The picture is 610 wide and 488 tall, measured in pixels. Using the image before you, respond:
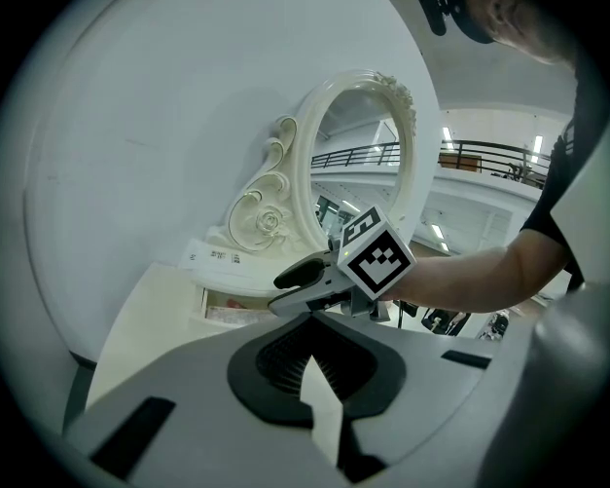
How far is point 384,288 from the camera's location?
151mm

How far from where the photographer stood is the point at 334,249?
20.5 cm

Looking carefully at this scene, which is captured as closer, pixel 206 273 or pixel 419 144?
pixel 206 273

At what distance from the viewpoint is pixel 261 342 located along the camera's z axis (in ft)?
0.212

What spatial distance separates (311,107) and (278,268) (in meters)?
0.393

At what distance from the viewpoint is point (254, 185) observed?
11.53 inches

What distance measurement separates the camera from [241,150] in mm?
277

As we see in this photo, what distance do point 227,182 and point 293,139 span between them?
17.2 cm

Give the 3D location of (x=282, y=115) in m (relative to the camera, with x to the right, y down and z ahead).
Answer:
(-0.049, -0.279, 0.258)

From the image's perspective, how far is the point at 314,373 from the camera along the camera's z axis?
0.208 metres

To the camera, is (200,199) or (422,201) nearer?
(200,199)

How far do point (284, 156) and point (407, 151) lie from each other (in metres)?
0.552

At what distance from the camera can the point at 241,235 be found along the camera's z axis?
31.3cm

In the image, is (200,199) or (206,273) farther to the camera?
(200,199)

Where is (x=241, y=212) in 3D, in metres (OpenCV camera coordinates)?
(-0.135, -0.066, 0.297)

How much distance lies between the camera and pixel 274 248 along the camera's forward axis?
0.367 meters

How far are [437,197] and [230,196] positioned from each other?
339.6 cm
